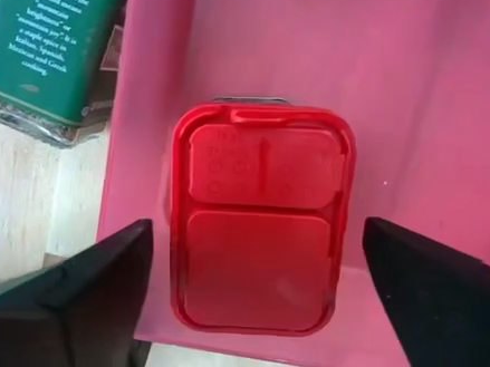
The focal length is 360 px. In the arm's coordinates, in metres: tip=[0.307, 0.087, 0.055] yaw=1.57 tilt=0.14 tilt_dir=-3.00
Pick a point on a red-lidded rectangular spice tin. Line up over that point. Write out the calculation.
Red-lidded rectangular spice tin: pixel (259, 231)
Going straight down, the gripper lands at: (259, 232)
Offset right in the image ≈ -0.001 m
Offset up in the image ≈ 0.006 m
Image right, in the arm's axes = (cos(yaw), sin(yaw)) = (cos(1.57), sin(1.57)) = (0.001, 1.000)
Image up, in the arm's axes = (-sin(yaw), cos(yaw)) = (-1.000, 0.001)
Move = offset right × image right + offset up × image up = -0.001 × (0.001, 1.000) + 0.006 × (-1.000, 0.001) = (-0.006, -0.001) m
Target = tip + move = (0.307, 0.087) + (-0.006, -0.001) = (0.301, 0.086) m
Distance to move = √((-0.006)² + (-0.001)²) = 0.006 m
Lined up already (within 0.02 m)? 0.006 < 0.02, so yes
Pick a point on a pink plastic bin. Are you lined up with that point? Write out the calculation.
Pink plastic bin: pixel (447, 98)
Going straight down, the gripper lands at: (259, 232)
Offset right in the image ≈ 0.092 m
Offset up in the image ≈ 0.039 m
Image right, in the arm's axes = (cos(yaw), sin(yaw)) = (cos(1.57), sin(1.57)) = (0.001, 1.000)
Image up, in the arm's axes = (-sin(yaw), cos(yaw)) = (-1.000, 0.001)
Move = offset right × image right + offset up × image up = 0.092 × (0.001, 1.000) + 0.039 × (-1.000, 0.001) = (-0.039, 0.092) m
Target = tip + move = (0.307, 0.087) + (-0.039, 0.092) = (0.268, 0.179) m
Distance to move = √((-0.039)² + 0.092²) = 0.100 m
Lined up (within 0.02 m)? 0.100 ≥ 0.02, so no
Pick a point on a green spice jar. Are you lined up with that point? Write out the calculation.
Green spice jar: pixel (45, 56)
Going straight down, the gripper lands at: (259, 232)
Offset right in the image ≈ -0.073 m
Offset up in the image ≈ 0.055 m
Image right, in the arm's axes = (cos(yaw), sin(yaw)) = (cos(1.57), sin(1.57)) = (0.001, 1.000)
Image up, in the arm's axes = (-sin(yaw), cos(yaw)) = (-1.000, 0.001)
Move = offset right × image right + offset up × image up = -0.073 × (0.001, 1.000) + 0.055 × (-1.000, 0.001) = (-0.055, -0.073) m
Target = tip + move = (0.307, 0.087) + (-0.055, -0.073) = (0.252, 0.014) m
Distance to move = √((-0.055)² + (-0.073)²) = 0.091 m
Lined up (within 0.02 m)? 0.091 ≥ 0.02, so no
